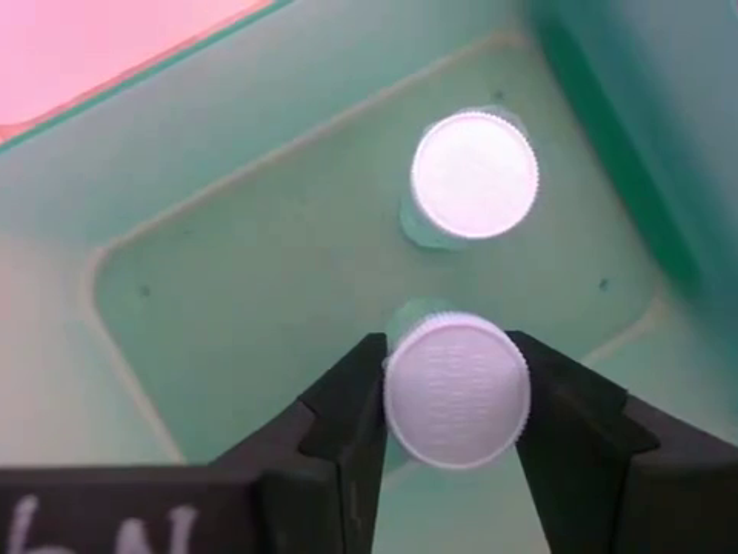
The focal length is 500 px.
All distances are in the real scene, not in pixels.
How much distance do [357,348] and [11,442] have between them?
13.0cm

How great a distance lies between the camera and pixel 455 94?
0.16 meters

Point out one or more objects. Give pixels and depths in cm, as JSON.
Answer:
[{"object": "small white-capped bottle", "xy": [454, 390], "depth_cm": 8.6}]

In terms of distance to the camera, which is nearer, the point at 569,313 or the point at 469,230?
the point at 469,230

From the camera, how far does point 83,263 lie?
0.524 ft

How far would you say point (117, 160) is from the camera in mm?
159

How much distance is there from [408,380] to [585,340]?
9.9cm

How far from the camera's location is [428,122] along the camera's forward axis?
0.526ft

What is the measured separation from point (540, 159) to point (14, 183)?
16.5 cm

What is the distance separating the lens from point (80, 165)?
159 millimetres

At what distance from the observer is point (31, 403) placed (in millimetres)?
160

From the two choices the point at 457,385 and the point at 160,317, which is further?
the point at 160,317

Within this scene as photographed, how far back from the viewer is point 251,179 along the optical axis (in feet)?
0.53

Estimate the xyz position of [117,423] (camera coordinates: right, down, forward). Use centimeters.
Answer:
(-7.8, 4.6, 16.0)

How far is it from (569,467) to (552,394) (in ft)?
0.04

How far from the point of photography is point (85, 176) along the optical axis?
159 mm

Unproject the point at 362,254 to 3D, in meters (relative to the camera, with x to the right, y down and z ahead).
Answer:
(-0.002, -0.007, 0.160)
